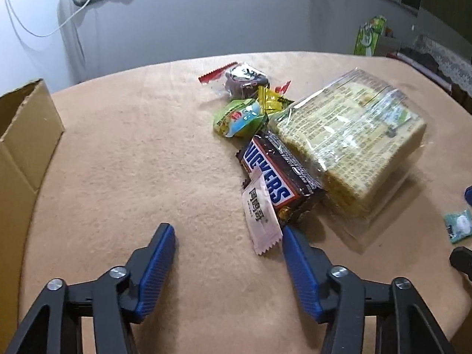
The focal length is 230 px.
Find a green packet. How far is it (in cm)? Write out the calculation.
Pixel: (240, 118)
Endpoints: (220, 134), (259, 104)
Size in pixels = √((259 − 220)² + (134 − 104)²) = 49 px
Actual size ≈ 4.0 cm
Distance from the camera = focal length × actual size ÷ size in pixels = 230 × 4.0 ÷ 49 = 18.8 cm
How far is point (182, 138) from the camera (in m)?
0.185
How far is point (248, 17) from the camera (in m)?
0.632
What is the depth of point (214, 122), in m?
0.198
